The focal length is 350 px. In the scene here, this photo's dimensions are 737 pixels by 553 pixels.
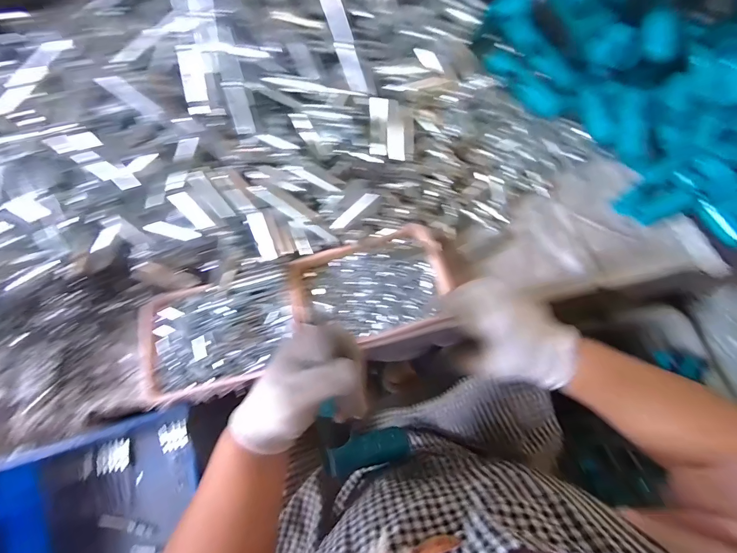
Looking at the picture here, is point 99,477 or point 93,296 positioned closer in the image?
point 93,296

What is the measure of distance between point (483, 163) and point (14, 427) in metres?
0.745

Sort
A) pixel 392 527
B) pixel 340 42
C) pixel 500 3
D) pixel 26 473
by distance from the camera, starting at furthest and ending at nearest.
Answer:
pixel 26 473, pixel 500 3, pixel 340 42, pixel 392 527

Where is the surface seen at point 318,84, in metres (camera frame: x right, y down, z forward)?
(-0.066, -0.249, 0.457)

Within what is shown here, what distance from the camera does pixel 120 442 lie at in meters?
0.751

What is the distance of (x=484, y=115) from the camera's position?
52.3 cm

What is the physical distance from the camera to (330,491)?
52.1cm

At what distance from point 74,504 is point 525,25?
118.2 cm

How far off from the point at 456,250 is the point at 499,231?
7.9cm

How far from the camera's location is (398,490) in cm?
33.7

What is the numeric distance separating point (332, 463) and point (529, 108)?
1.825ft

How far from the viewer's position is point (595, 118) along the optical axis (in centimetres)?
54.4

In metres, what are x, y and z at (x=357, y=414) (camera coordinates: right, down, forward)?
(-0.010, 0.126, 0.320)

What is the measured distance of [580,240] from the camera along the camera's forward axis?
0.517 meters

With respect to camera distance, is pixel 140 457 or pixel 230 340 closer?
pixel 230 340

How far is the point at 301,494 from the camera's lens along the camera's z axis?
1.718 feet

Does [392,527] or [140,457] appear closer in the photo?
[392,527]

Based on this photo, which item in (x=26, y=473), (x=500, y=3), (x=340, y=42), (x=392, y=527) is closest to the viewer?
(x=392, y=527)

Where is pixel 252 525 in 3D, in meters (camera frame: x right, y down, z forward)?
(-0.100, 0.217, 0.305)

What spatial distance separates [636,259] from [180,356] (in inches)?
25.13

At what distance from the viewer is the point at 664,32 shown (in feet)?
1.651

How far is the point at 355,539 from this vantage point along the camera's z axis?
0.289m

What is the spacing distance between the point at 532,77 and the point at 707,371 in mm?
655
